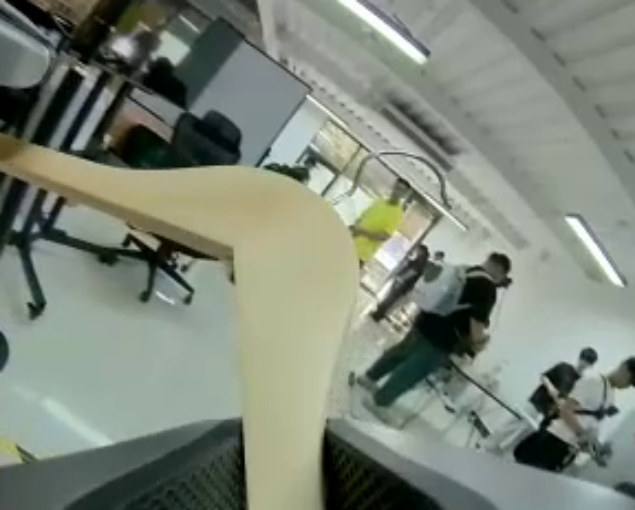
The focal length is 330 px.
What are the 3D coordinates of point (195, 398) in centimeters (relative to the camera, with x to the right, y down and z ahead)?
(-49.8, 59.2, 124.2)

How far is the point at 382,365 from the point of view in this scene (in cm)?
254.1

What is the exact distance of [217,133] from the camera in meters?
1.834

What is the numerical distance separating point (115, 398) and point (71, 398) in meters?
0.157

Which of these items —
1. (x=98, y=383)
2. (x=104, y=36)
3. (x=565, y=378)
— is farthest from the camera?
(x=565, y=378)

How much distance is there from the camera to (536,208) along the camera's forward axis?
344.1cm

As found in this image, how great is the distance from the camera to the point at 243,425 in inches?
3.55

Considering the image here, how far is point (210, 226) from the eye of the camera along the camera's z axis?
12.3 centimetres

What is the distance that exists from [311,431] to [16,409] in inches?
42.71

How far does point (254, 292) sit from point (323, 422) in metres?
0.047

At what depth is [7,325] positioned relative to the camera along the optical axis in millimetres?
844

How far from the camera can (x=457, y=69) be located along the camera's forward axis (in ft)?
8.572

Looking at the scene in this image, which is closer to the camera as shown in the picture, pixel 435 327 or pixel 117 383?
pixel 117 383

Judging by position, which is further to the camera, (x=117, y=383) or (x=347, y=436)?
(x=117, y=383)

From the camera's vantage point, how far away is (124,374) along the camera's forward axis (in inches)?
42.56

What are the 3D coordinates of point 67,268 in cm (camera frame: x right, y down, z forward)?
(-116.2, 5.8, 130.5)

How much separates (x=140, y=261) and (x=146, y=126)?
4.363 ft

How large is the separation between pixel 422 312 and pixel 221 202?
91.36 inches

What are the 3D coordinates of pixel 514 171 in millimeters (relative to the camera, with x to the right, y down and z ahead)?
(2165, -916, 3328)

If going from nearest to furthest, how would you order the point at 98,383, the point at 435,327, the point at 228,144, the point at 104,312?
the point at 98,383 < the point at 104,312 < the point at 228,144 < the point at 435,327

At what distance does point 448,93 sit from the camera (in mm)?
3089

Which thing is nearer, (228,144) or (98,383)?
(98,383)

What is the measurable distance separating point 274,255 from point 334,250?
0.070ft
